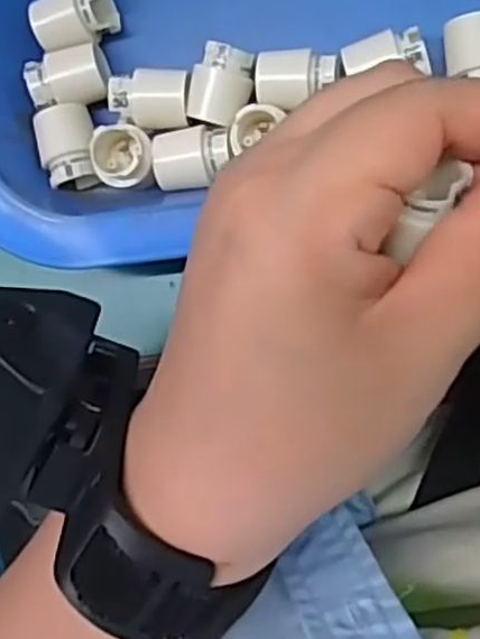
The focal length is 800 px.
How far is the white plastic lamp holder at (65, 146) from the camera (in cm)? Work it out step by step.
Opposite edges: (76, 102), (76, 189)
True size ≈ 3.1 cm
Size in pixels = 189 - 102 = 87 px
Depth = focal length · true size / size in pixels = 800 · 3.1 / 87 = 28.5 cm
